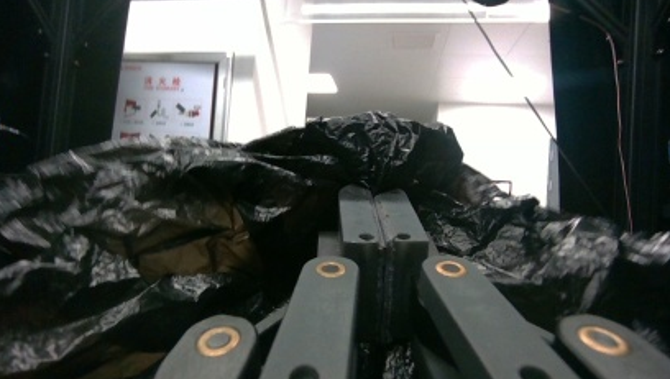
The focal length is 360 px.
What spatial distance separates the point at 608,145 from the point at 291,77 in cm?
173.5

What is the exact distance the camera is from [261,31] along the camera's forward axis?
70.32 inches

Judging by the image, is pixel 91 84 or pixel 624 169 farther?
pixel 91 84

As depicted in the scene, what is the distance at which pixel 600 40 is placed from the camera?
1136 millimetres

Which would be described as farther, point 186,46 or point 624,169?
point 186,46

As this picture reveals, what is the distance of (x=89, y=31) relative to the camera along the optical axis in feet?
4.729

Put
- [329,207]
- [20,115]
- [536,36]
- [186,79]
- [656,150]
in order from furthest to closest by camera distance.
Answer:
[536,36] → [186,79] → [20,115] → [656,150] → [329,207]

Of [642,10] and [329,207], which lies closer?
[329,207]

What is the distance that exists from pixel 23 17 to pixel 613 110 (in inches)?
82.24

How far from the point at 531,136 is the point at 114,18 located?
4.211m

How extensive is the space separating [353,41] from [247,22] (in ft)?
4.933

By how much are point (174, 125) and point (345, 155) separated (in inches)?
66.43

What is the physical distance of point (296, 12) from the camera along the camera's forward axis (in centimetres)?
210.4

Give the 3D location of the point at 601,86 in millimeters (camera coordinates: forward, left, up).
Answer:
(1111, -843, 327)

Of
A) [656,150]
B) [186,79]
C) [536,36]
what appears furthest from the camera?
[536,36]

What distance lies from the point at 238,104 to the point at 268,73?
0.337m

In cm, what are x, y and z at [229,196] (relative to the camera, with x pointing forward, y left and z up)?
(11.9, 3.5, -0.2)

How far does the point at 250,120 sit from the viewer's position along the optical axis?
1.785m

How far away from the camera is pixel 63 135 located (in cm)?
142.1

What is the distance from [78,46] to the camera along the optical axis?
1.449 m

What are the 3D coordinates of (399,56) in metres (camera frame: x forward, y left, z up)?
(3.271, -0.597, 1.225)

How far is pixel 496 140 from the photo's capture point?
4.227m

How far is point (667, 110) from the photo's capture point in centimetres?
102.5
